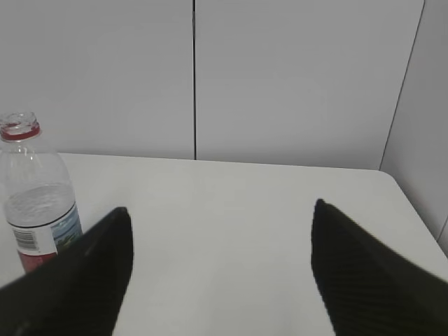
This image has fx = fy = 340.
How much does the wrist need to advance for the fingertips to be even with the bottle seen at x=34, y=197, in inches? 7.4 in
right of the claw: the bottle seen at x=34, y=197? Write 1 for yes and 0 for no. 0
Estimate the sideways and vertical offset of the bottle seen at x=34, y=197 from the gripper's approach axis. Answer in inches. left by 6.9 in; down by 3.9 in
